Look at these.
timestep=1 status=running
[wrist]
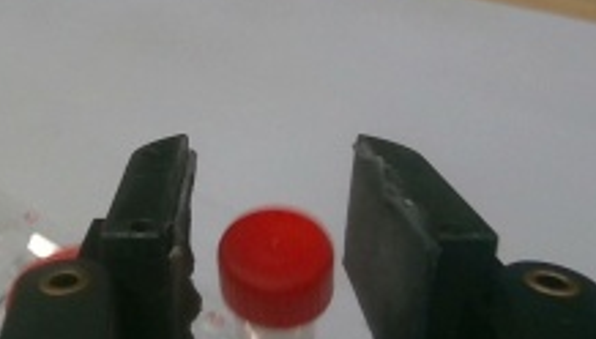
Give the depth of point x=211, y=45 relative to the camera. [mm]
382 millimetres.

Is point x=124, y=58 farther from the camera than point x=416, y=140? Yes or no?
Yes.

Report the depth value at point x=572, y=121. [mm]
333 millimetres.

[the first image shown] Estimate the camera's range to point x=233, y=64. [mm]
367 millimetres.

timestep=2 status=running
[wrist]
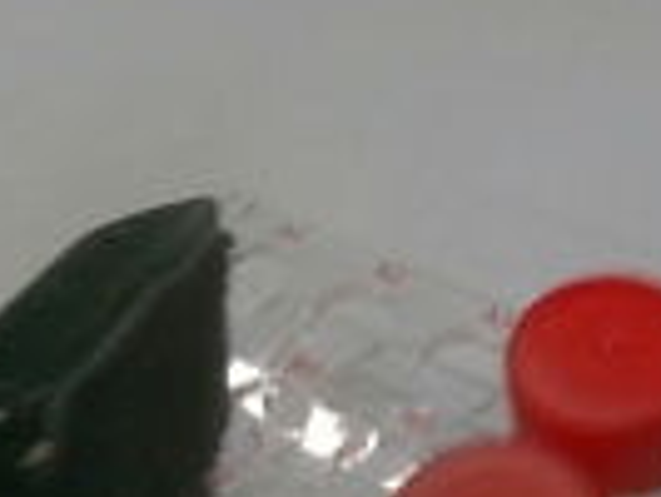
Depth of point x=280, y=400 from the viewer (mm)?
185 millimetres.

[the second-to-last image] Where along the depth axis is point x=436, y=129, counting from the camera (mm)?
326 millimetres.

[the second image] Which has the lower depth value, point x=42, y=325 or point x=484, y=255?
Point x=42, y=325.

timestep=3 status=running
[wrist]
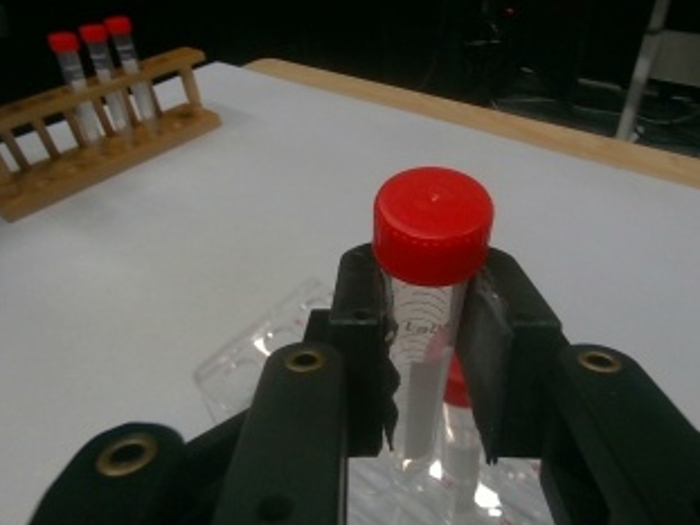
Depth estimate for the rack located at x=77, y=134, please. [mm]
518 millimetres.

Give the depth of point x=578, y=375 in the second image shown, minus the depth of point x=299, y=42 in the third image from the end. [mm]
-284 millimetres.

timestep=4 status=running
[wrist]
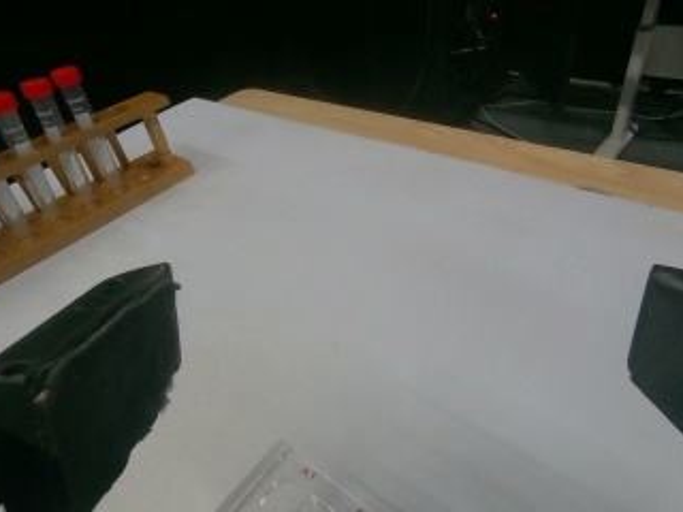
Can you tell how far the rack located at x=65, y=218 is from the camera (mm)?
436 millimetres.

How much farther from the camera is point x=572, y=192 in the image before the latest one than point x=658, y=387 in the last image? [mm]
343 millimetres.

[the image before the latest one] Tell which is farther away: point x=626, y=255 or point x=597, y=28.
Point x=597, y=28.

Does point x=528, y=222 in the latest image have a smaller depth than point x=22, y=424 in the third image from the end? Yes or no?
No.

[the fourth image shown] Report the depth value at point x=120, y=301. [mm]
73 millimetres.

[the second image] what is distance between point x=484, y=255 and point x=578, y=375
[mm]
195 millimetres.

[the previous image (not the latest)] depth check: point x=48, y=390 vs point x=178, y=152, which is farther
Point x=178, y=152.

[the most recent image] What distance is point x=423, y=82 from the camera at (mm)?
1613 millimetres.

